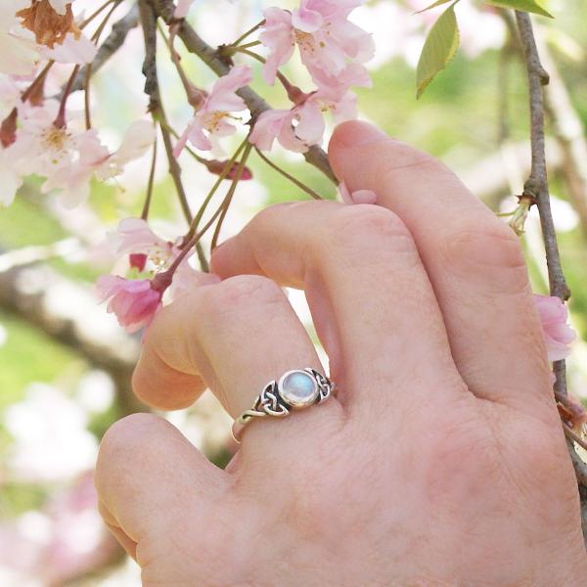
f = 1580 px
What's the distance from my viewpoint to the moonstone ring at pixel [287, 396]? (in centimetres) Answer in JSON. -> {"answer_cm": 29.1}
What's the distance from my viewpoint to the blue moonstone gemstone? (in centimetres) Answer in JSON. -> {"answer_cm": 29.2}
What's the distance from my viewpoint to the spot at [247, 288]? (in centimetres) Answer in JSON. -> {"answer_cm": 31.1}
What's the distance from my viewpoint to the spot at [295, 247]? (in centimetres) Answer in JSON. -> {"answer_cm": 32.6}
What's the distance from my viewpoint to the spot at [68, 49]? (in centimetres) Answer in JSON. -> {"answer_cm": 34.5}
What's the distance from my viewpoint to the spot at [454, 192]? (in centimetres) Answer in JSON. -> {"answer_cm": 32.1}
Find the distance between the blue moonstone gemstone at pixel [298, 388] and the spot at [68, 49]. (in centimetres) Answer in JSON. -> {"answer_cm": 10.1}
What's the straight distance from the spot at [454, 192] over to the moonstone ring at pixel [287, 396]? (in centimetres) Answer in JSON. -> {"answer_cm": 6.0}
